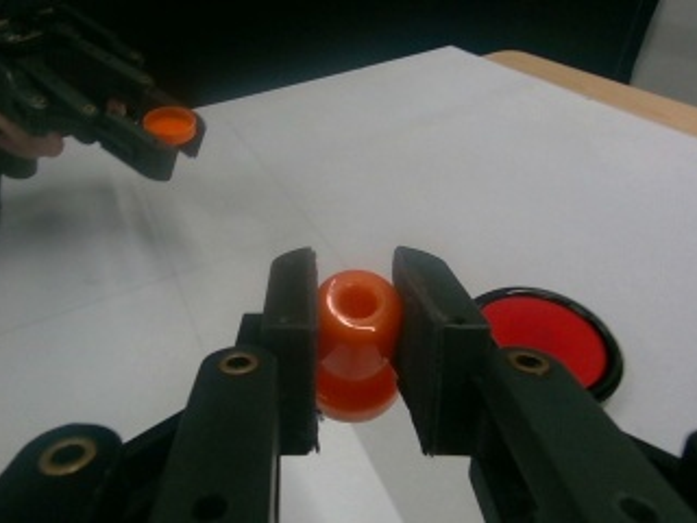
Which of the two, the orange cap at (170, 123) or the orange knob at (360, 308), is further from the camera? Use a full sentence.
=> In terms of distance to the camera, between the orange cap at (170, 123) and the orange knob at (360, 308) the larger belongs to the orange cap.
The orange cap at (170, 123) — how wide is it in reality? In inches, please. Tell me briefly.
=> The orange cap at (170, 123) has a width of 1.0 in.
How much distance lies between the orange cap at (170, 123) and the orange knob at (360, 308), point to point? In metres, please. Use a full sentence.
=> A straight line from the orange cap at (170, 123) to the orange knob at (360, 308) would be 0.192 m long.
